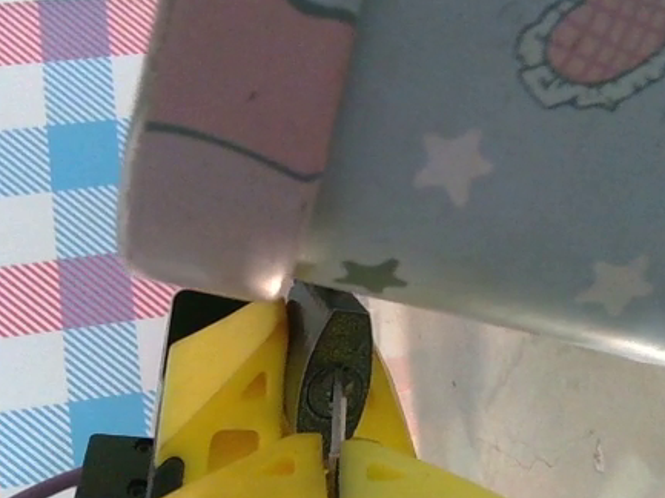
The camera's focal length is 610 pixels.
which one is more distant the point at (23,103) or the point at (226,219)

point at (23,103)

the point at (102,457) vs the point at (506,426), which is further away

point at (506,426)

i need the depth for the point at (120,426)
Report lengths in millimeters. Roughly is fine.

724

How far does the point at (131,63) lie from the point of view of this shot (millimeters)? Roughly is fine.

791

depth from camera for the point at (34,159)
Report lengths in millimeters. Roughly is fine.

757

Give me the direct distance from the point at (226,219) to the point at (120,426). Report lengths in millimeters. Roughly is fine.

736

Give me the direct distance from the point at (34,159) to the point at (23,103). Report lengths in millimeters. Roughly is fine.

76

